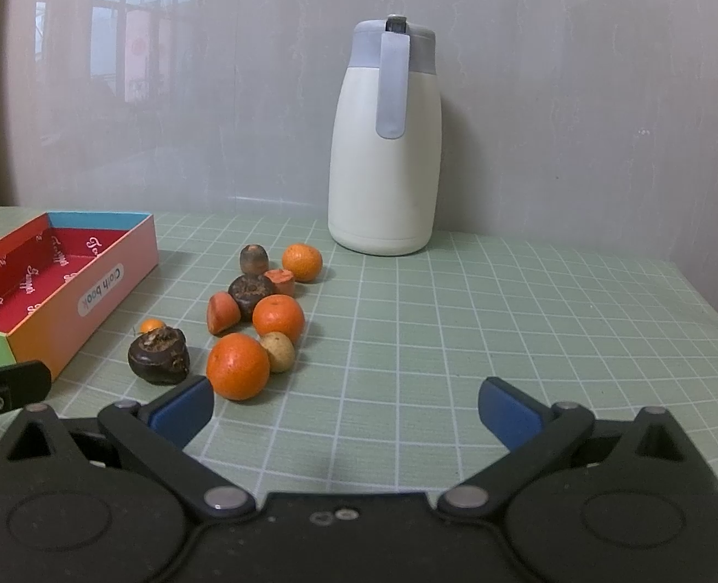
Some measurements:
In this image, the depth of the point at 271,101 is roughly 20.8 inches.
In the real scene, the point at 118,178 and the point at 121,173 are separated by 0.6 inches, point to point.
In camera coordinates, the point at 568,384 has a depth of 11.3 inches.
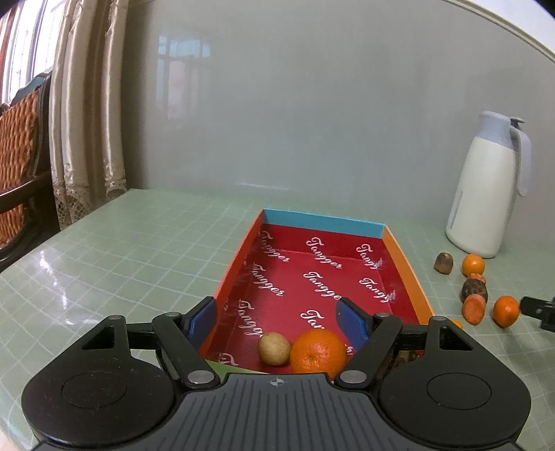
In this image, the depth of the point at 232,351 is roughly 8.0 inches.
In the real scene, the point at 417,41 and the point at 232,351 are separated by 24.0 inches, point to point.
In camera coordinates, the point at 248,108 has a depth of 19.4 inches.
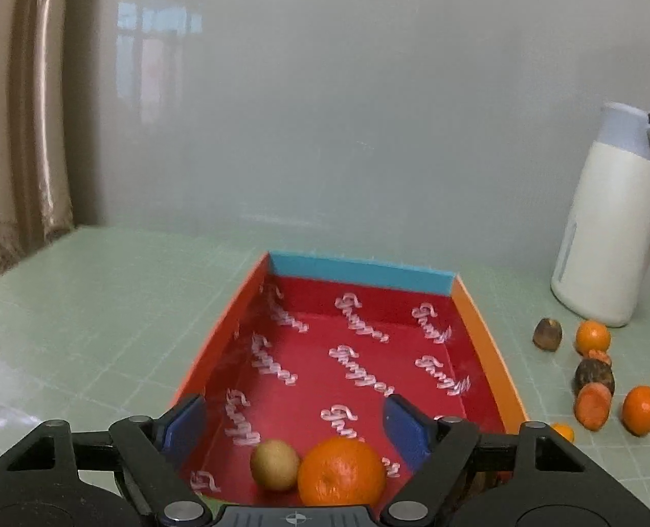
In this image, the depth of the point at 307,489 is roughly 6.0 inches.
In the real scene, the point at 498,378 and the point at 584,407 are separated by 4.4 inches, point to point.
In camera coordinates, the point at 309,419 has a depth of 8.9 inches.
